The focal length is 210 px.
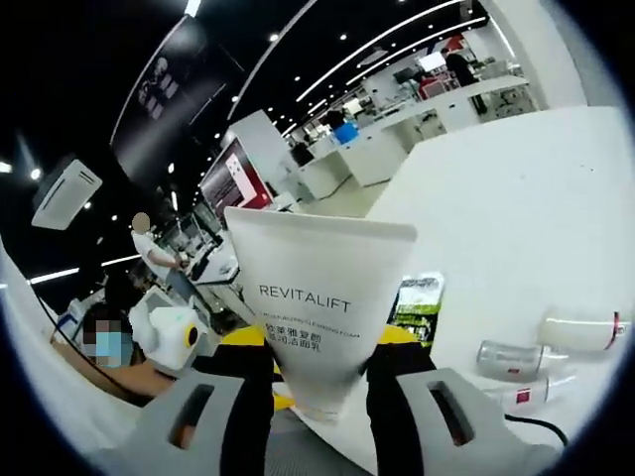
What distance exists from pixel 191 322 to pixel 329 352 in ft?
0.588

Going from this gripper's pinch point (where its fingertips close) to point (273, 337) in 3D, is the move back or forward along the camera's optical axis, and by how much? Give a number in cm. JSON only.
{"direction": "back", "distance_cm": 5.0}

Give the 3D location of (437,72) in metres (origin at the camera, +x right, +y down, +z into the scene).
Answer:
(2.487, -3.415, 2.901)

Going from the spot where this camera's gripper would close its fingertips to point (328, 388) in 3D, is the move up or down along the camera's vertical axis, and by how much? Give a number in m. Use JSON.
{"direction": "down", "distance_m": 0.024}

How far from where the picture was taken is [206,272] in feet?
1.897

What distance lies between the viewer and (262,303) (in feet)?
0.238

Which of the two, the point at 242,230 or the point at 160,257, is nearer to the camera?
the point at 242,230

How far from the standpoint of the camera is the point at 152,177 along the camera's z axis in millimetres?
555

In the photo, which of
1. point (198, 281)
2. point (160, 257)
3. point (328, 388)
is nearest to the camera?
point (328, 388)

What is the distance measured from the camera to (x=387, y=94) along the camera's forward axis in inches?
179.85

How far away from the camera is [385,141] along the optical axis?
243.6 cm

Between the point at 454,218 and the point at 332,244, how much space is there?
0.427 metres

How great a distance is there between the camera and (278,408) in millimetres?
169

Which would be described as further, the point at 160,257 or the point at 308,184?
the point at 308,184

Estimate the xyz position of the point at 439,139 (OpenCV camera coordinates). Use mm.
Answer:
(569, -452, 806)

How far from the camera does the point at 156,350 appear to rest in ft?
0.461

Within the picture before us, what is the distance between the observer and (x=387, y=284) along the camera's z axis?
60 millimetres

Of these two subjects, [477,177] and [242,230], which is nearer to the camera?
[242,230]

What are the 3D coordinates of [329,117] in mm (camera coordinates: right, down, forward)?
(237, -2579, 4117)

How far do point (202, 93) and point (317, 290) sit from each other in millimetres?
592

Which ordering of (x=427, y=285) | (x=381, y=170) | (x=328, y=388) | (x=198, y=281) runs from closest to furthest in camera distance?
(x=328, y=388), (x=427, y=285), (x=198, y=281), (x=381, y=170)

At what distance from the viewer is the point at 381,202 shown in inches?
25.73

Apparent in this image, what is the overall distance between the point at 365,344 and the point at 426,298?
0.264 metres

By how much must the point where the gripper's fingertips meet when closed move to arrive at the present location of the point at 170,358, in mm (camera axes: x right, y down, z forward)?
(-161, 70, 16)

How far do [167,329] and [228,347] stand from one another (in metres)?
0.141

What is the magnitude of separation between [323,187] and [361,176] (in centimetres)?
97.3

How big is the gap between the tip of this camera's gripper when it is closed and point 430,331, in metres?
0.193
